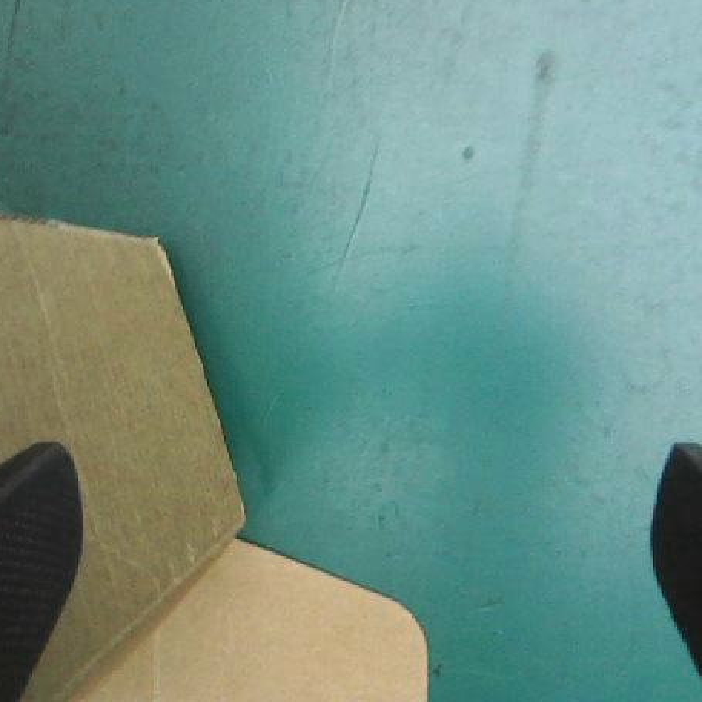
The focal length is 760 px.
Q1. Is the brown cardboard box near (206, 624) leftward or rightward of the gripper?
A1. Left.

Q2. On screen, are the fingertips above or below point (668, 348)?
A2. Below.

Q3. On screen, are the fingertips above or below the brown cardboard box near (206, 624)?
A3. Above.

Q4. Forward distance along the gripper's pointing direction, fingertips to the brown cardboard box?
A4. Roughly 11.5 centimetres.

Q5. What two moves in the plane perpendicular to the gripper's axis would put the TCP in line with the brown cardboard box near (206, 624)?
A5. 5.6 centimetres left and 13.6 centimetres down.

